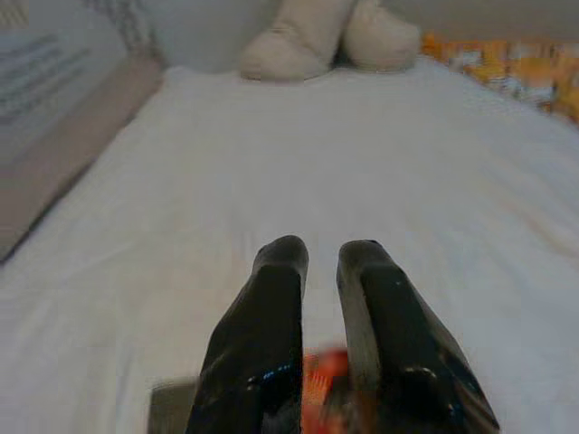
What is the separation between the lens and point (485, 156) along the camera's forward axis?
0.53 metres

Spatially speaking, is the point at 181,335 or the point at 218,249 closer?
the point at 181,335

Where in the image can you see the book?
(321, 381)

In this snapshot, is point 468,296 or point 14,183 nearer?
point 468,296

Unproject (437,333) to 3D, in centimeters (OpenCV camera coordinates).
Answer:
(2.7, 2.1, 6.7)

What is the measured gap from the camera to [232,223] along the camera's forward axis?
0.42 m

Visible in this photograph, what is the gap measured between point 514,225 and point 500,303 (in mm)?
124

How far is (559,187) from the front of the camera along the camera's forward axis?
451 mm

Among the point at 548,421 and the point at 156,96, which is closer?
the point at 548,421

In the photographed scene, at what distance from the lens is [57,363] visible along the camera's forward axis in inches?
11.11

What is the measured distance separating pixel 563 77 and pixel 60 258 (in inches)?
39.22

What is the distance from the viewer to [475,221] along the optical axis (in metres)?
0.40

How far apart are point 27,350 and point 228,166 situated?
1.074 ft

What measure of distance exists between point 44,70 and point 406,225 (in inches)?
21.68

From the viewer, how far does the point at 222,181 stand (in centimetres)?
50.6

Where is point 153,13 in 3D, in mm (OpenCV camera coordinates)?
(-359, -535, 956)

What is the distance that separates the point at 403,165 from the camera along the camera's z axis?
20.34 inches

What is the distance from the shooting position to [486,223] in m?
0.40
